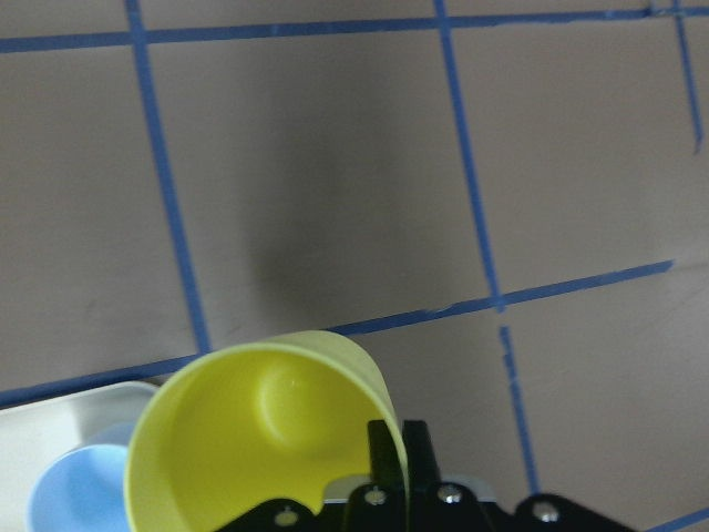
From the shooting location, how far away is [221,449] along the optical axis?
19.1 cm

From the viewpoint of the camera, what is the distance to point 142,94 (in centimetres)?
37.8

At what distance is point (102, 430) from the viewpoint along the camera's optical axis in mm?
355

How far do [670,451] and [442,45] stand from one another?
0.453 m

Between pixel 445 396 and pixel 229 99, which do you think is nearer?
pixel 229 99

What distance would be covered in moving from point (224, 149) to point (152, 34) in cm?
9.7

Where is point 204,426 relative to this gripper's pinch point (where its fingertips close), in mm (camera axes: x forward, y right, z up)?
(27, -68, 0)

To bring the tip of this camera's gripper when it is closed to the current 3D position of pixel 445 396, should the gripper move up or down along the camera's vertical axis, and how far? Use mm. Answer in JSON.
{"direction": "down", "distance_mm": 53}

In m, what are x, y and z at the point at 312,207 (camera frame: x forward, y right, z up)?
(0.414, -0.036, 0.049)

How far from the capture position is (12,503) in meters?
0.343

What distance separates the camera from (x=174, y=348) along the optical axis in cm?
37.9

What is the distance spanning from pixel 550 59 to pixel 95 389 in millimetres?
480

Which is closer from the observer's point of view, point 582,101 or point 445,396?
point 445,396

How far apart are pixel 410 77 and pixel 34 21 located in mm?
285

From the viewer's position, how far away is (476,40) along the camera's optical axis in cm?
46.4

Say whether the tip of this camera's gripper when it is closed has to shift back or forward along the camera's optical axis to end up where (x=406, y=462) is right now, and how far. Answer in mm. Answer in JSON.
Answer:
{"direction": "back", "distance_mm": 32}

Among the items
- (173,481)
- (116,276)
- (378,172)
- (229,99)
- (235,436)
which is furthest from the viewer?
(378,172)

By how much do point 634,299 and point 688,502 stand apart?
21.6 cm

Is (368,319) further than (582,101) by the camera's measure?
No

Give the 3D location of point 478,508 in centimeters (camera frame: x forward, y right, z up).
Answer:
(10.9, 2.6, -5.1)

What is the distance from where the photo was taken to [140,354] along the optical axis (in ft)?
1.221

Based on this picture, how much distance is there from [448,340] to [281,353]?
0.864 ft

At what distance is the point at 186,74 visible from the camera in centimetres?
38.8

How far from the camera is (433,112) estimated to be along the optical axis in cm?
44.8

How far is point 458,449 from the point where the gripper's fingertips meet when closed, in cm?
31.0

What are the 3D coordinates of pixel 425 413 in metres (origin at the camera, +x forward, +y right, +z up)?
(0.437, 0.058, -0.124)

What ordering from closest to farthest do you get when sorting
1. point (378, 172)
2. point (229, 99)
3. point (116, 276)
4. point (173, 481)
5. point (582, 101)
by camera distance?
point (173, 481), point (116, 276), point (229, 99), point (378, 172), point (582, 101)
